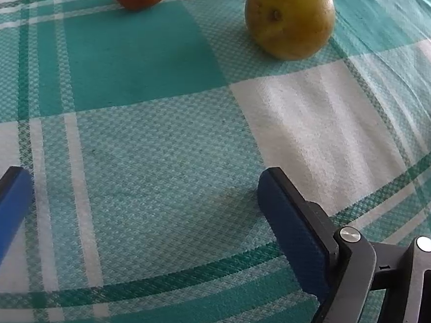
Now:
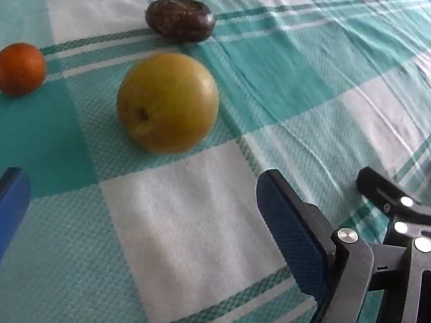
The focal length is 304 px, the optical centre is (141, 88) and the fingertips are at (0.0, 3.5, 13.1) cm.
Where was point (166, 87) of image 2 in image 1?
out of view
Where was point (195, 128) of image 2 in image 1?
[323, 26]
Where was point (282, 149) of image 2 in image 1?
[381, 74]
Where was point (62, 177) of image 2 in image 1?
[189, 79]
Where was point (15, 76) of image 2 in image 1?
out of view
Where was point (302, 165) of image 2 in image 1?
[398, 90]
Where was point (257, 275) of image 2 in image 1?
[379, 182]
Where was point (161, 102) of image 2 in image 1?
[293, 0]
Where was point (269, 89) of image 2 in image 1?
[360, 27]
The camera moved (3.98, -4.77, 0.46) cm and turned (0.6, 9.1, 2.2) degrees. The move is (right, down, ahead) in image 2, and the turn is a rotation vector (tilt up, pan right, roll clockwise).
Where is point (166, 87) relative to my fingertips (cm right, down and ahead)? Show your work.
Match in image 1: out of view, so can't triangulate
Depth ≈ 12.9 cm
Right of the camera = (x - centre x) * depth / focal length = (166 - 141) * 12.9 / 304 = 1.1 cm
Down from the camera = (y - centre y) * depth / focal length = (87 - 88) * 12.9 / 304 = 0.0 cm
From the fingertips = (right, down, depth) - fingertips = (1.1, 0.0, 12.9) - (0.0, 3.5, 13.1) = (1.1, -3.5, -0.2) cm
If I closed now, would that point be between the fingertips? no
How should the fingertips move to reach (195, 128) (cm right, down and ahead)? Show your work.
Match in image 1: (323, 26)
Lens distortion: too large to triangulate
Depth ≈ 13.2 cm
Right of the camera = (x - centre x) * depth / focal length = (195 - 141) * 13.2 / 304 = 2.3 cm
Down from the camera = (y - centre y) * depth / focal length = (128 - 88) * 13.2 / 304 = 1.7 cm
From the fingertips = (right, down, depth) - fingertips = (2.3, 1.7, 13.2) - (0.0, 3.5, 13.1) = (2.3, -1.8, 0.1) cm
If I closed now, would that point be between the fingertips? maybe
